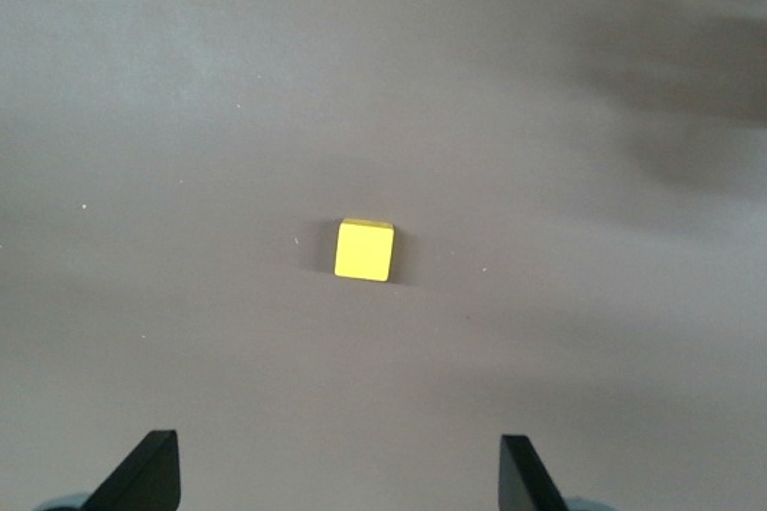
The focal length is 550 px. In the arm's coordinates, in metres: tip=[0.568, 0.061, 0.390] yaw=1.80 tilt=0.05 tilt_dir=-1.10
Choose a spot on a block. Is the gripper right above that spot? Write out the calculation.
Block: pixel (365, 250)
Where the gripper would land: (382, 266)
Gap right in the picture ≈ -0.015 m
Gap up in the picture ≈ 0.015 m
Picture right, in the arm's axes = (cos(yaw), sin(yaw)) = (cos(1.80), sin(1.80)) = (-0.227, 0.974)
Picture up, in the arm's axes = (-sin(yaw), cos(yaw)) = (-0.974, -0.227)
Move = gap right × picture right + gap up × picture up = -0.015 × (-0.227, 0.974) + 0.015 × (-0.974, -0.227) = (-0.011, -0.018) m
Target = tip + move = (0.568, 0.061) + (-0.011, -0.018) = (0.557, 0.043) m
Distance to move = √((-0.011)² + (-0.018)²) = 0.021 m
Lined up (within 0.02 m)? 0.021 ≥ 0.02, so no
